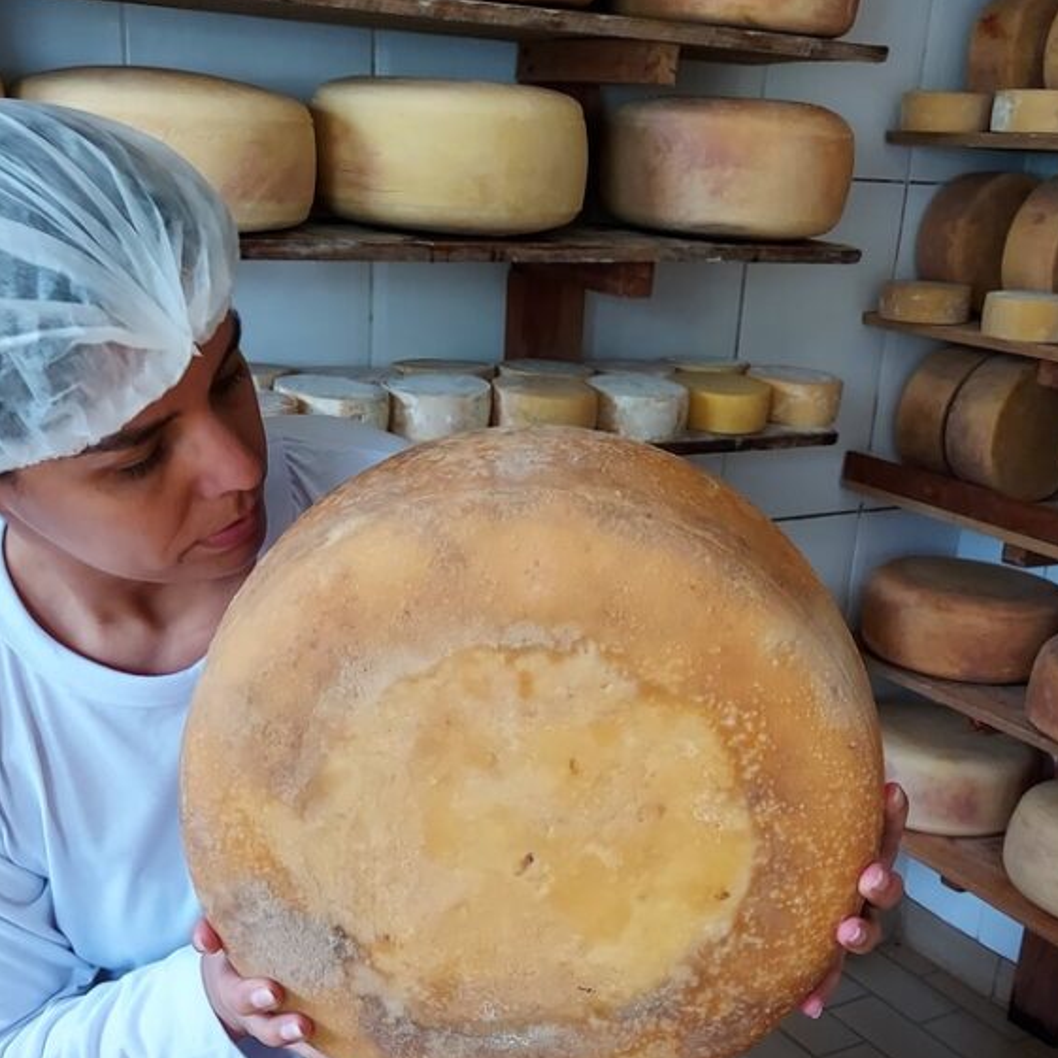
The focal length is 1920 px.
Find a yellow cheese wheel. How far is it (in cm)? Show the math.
Position in the image: (530, 770)
Edge pixels: (189, 747), (877, 794)
Span in the image = √((877 - 189)² + (794 - 747)²) = 690 px
True span ≈ 33.6 cm
Depth = focal length × true span / span in the image = 1920 × 33.6 / 690 = 93.5 cm
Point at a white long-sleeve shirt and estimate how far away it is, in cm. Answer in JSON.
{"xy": [42, 845], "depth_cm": 118.7}
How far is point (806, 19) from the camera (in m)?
1.803
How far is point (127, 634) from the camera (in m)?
1.181
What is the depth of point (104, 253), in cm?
102.7
